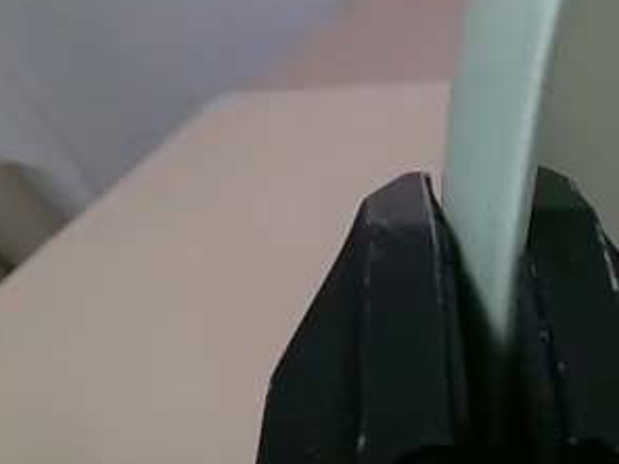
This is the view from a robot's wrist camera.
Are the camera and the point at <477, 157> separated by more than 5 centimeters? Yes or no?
Yes
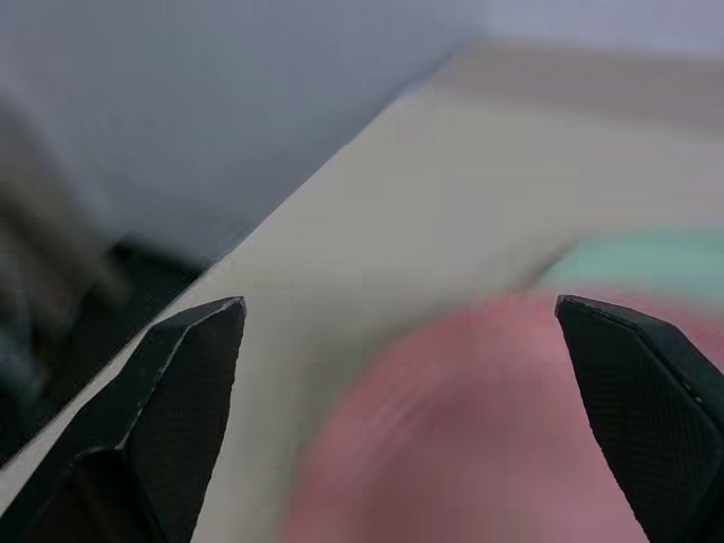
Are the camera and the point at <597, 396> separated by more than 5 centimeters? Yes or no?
Yes
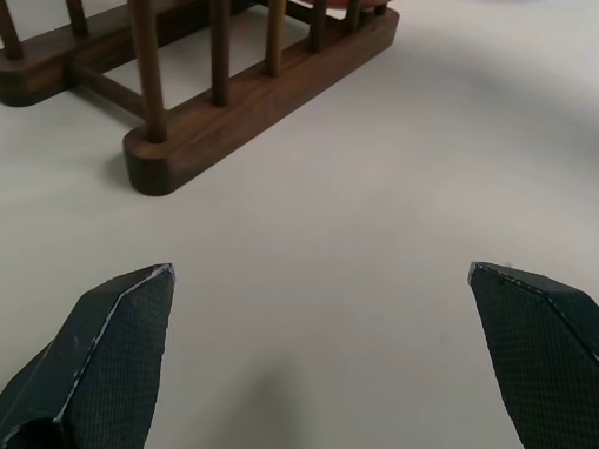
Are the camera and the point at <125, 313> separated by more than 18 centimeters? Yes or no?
No
